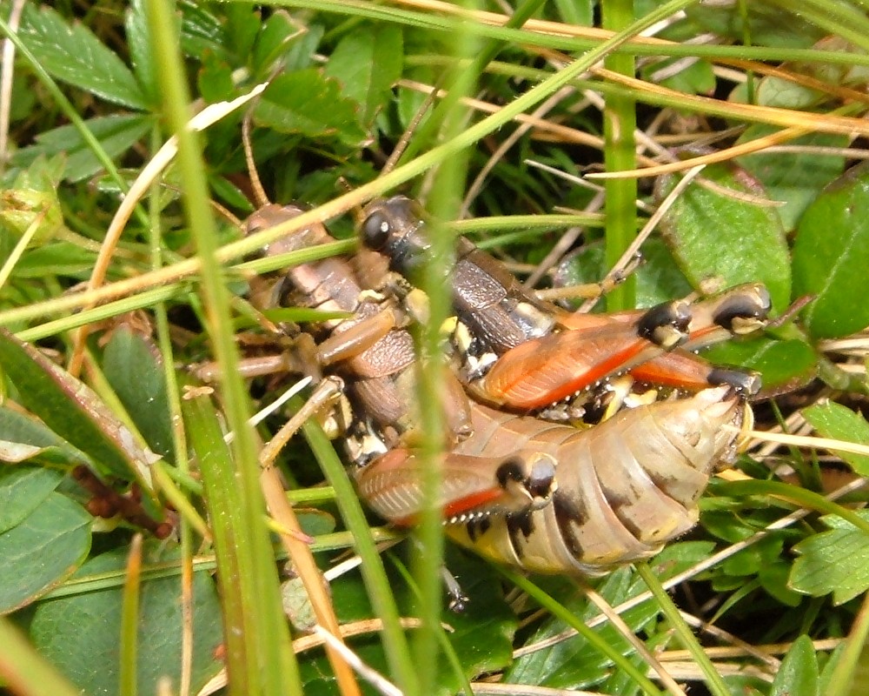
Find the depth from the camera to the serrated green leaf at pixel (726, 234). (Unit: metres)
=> It's roughly 0.071 metres from the lens.
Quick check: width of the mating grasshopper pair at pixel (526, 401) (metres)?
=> Just about 0.013 metres.
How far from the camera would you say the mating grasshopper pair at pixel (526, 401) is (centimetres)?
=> 6.7 centimetres or so.
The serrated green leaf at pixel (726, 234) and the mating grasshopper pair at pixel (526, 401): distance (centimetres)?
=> roughly 1.5 centimetres
